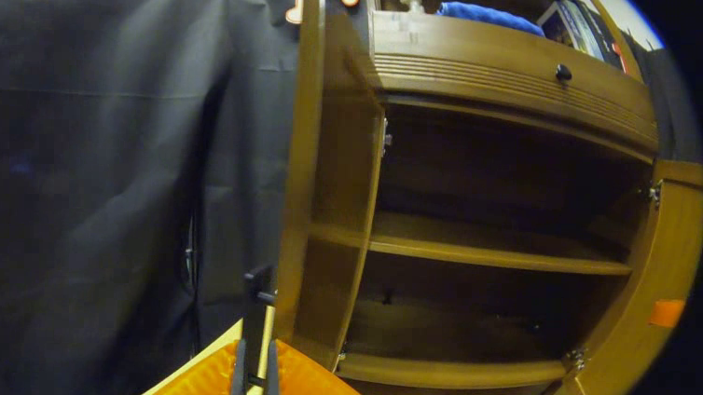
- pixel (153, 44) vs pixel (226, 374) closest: pixel (226, 374)
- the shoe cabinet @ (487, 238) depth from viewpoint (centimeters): 50.0
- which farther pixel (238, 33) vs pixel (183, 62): pixel (238, 33)
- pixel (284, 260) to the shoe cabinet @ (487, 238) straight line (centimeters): 46.4
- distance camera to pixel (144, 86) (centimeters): 41.2
